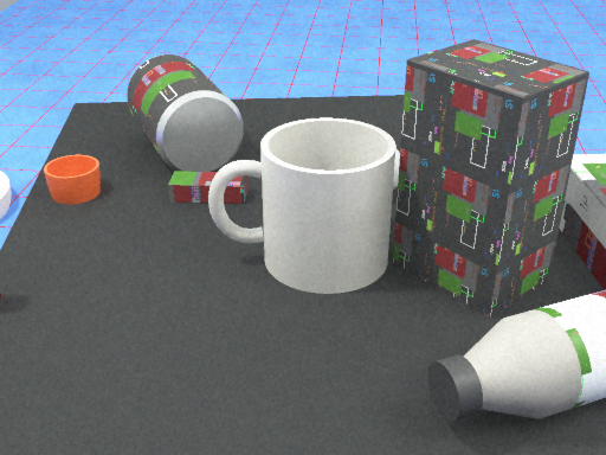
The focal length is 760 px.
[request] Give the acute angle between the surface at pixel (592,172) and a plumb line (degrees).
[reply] 90
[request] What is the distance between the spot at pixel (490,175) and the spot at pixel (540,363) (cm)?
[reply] 11.5
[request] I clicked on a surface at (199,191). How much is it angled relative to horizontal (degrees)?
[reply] 88
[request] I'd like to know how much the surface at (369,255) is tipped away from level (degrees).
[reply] 90
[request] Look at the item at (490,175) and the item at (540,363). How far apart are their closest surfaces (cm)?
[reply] 4.3
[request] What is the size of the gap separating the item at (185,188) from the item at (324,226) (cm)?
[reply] 5.6
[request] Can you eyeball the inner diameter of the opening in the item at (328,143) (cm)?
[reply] 7.7
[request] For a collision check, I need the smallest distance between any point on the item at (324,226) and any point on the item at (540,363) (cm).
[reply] 10.6
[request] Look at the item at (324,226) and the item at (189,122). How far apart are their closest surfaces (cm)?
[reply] 11.1
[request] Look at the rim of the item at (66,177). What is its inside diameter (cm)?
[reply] 3.8
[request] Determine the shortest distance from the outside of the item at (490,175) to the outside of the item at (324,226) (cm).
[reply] 0.3
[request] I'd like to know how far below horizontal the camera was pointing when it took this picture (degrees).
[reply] 30
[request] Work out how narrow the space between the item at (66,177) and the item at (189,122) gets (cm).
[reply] 4.7
